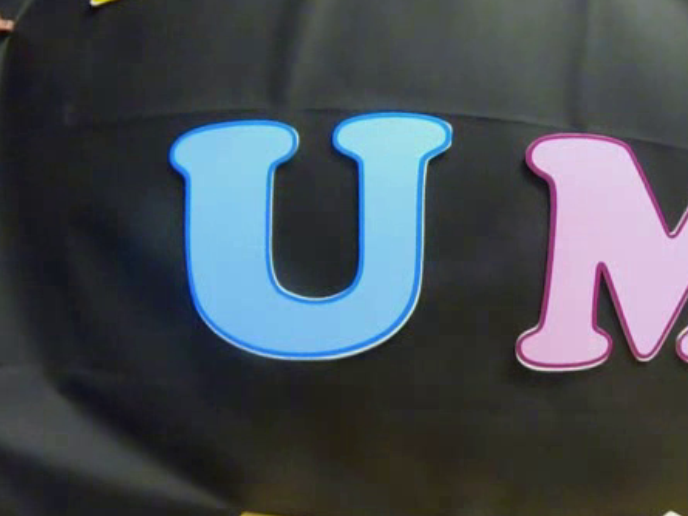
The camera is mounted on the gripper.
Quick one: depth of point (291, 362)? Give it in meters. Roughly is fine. about 0.60m
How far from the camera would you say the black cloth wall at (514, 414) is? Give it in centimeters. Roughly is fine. about 55cm
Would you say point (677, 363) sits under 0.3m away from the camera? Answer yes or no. no
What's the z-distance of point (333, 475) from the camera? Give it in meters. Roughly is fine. about 0.63m
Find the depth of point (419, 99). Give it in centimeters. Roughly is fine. about 55cm
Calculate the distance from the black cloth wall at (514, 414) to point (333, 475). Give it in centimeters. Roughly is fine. about 27cm
